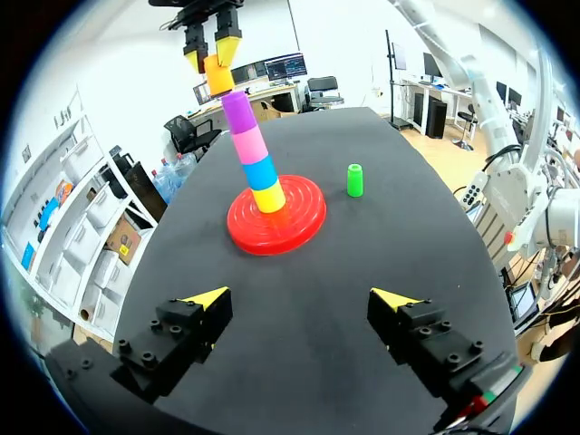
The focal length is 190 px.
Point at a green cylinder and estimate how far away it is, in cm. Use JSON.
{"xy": [354, 180], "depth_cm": 29.8}
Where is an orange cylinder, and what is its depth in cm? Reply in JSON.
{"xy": [219, 74], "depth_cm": 15.8}
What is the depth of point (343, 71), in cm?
232.7
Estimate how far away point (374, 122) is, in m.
0.557
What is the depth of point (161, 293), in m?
0.249
